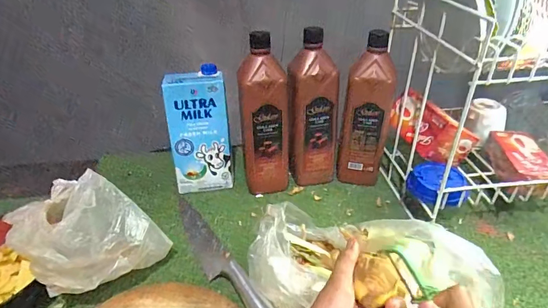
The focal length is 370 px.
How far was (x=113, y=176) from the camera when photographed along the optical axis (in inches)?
26.78

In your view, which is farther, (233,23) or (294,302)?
(233,23)

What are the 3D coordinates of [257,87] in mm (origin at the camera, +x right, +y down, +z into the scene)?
(-24, -96, 538)

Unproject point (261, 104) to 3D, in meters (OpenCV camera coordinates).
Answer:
(-0.019, -0.072, 0.551)

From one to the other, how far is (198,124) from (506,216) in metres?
0.509

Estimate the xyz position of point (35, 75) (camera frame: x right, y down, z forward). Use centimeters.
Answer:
(-64.3, -21.2, 100.8)

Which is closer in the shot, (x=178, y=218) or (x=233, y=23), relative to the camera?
(x=178, y=218)

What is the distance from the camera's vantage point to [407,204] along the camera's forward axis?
2.045 feet

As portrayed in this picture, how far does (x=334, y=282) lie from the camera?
1.156 feet

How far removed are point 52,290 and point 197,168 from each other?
0.269 metres

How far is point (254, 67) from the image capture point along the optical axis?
0.541 metres

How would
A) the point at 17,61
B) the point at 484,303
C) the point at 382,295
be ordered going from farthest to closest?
the point at 17,61
the point at 484,303
the point at 382,295

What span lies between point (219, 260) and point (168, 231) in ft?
0.390

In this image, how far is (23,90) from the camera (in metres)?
1.015

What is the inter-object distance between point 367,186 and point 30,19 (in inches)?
36.40

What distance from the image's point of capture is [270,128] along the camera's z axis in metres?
0.575

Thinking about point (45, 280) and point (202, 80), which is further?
point (202, 80)

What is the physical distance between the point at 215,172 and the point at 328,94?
0.744ft

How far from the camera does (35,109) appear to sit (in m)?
1.019

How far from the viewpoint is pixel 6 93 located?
95.5 centimetres

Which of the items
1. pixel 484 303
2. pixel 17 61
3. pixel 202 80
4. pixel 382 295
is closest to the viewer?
pixel 382 295

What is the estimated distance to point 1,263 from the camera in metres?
0.470

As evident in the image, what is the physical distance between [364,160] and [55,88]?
91.2 cm
